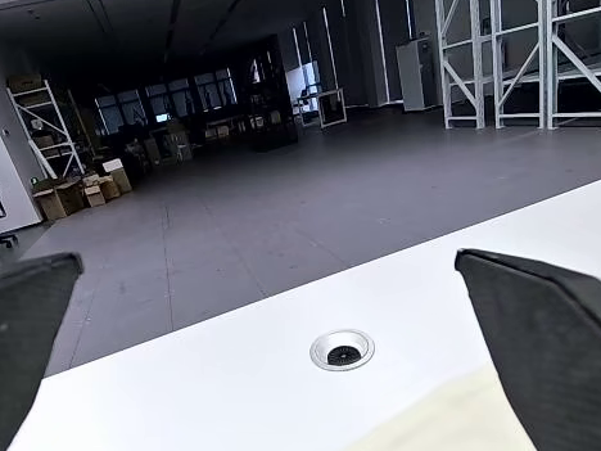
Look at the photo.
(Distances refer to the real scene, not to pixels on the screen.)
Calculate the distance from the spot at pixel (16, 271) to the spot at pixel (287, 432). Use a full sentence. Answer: As the crow flies, the spot at pixel (16, 271) to the spot at pixel (287, 432) is 287 millimetres.
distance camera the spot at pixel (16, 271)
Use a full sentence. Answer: The camera depth at the spot at pixel (16, 271) is 70 millimetres.
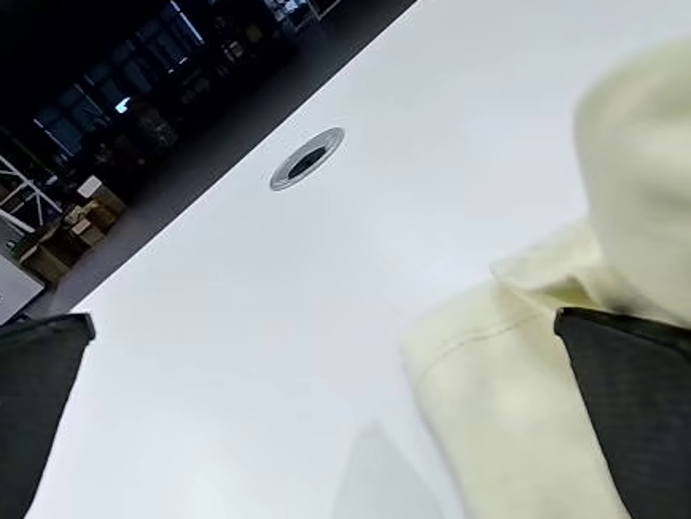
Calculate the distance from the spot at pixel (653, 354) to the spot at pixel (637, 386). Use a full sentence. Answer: As the crow flies, the spot at pixel (653, 354) to the spot at pixel (637, 386) is 6 millimetres.
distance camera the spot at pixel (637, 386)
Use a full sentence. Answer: The camera depth at the spot at pixel (637, 386) is 66 millimetres.
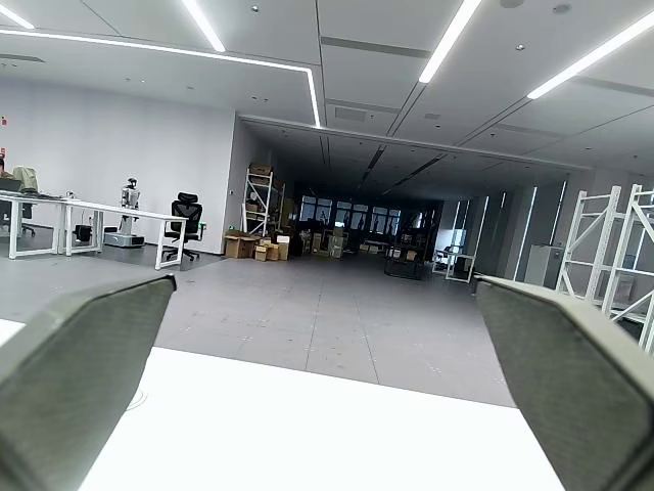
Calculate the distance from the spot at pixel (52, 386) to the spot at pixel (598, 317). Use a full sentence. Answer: As the crow flies, the spot at pixel (52, 386) to the spot at pixel (598, 317) is 102 millimetres.
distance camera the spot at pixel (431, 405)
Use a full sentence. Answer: The camera depth at the spot at pixel (431, 405) is 456 millimetres.
